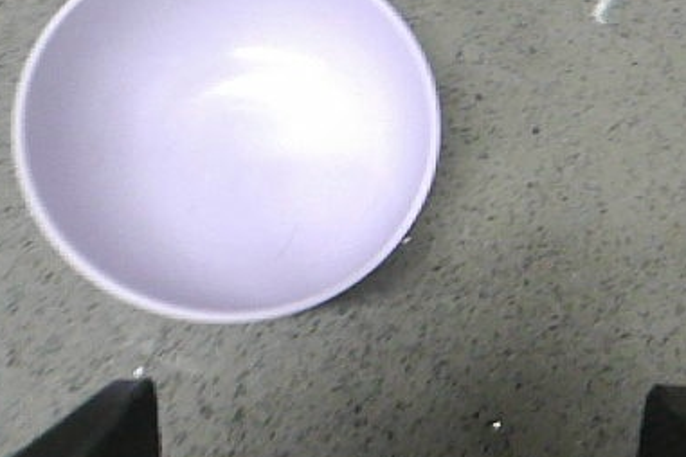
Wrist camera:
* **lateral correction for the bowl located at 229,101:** left
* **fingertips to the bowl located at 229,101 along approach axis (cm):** 23
